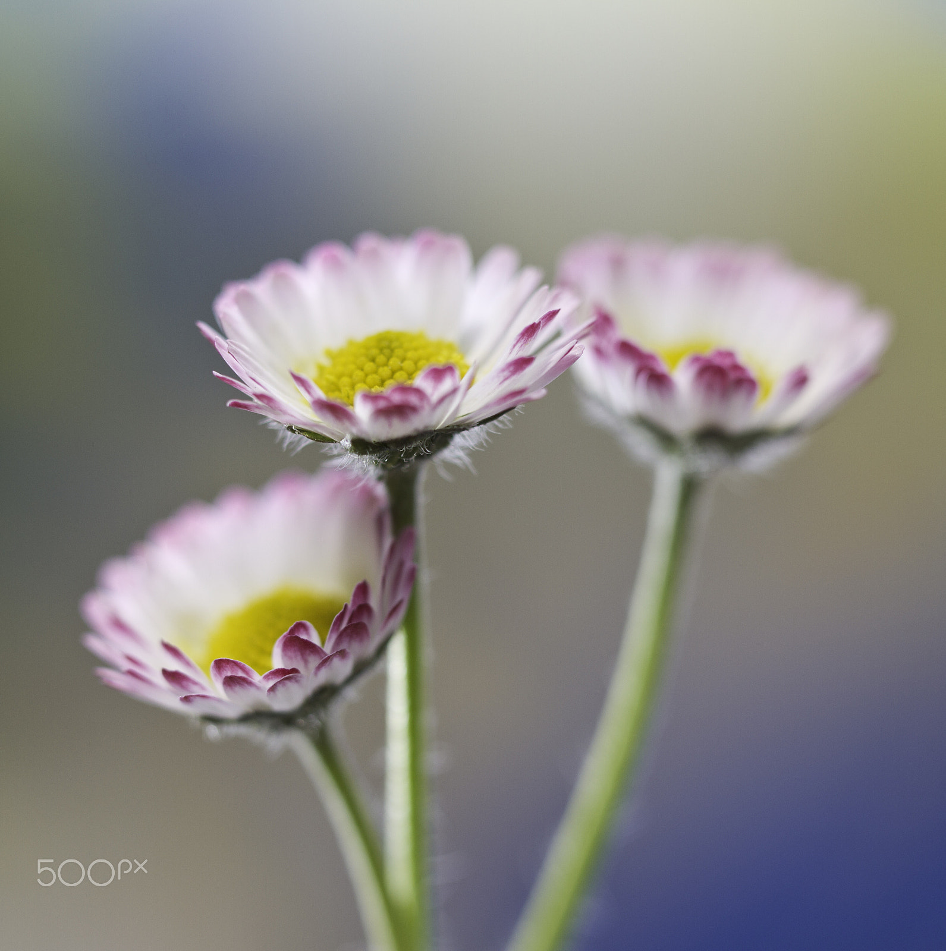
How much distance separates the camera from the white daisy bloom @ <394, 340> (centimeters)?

9.0 centimeters

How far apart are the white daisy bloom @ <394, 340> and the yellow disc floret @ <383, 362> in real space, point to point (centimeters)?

0.2 centimeters

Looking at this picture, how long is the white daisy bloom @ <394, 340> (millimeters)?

21 millimeters

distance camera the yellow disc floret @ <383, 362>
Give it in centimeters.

8.9 centimeters

